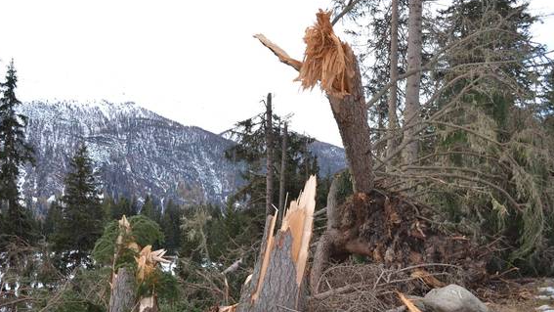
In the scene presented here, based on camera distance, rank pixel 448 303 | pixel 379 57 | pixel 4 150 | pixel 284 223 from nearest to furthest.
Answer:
pixel 284 223 → pixel 448 303 → pixel 379 57 → pixel 4 150

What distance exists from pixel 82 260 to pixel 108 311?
15.3 meters

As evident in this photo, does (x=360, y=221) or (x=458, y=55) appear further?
(x=458, y=55)

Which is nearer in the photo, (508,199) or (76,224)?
(508,199)

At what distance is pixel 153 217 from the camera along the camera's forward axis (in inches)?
1918

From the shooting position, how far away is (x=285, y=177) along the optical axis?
14.6 metres

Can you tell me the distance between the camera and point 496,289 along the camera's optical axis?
17.7ft

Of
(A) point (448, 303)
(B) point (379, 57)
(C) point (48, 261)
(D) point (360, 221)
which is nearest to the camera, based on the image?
(A) point (448, 303)

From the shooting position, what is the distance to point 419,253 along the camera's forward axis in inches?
199

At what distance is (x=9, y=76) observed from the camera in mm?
18053

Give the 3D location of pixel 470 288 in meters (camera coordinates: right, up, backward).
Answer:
(2.20, -1.50, -5.11)

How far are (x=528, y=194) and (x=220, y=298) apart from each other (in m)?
4.22

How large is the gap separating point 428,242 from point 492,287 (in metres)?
1.09

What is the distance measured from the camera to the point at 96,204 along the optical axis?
63.7 ft

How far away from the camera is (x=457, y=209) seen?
6.67 m

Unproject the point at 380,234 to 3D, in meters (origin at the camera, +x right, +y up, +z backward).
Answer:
(1.23, -0.93, -5.29)

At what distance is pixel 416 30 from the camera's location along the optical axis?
860 cm

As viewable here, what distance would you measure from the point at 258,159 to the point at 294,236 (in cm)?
1096

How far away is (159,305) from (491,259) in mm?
4561

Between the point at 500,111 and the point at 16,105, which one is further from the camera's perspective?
the point at 16,105

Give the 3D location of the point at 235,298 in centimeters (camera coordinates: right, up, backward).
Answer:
(-57, -197, -605)

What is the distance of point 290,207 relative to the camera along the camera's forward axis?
3.50 m

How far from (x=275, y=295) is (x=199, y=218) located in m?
8.08
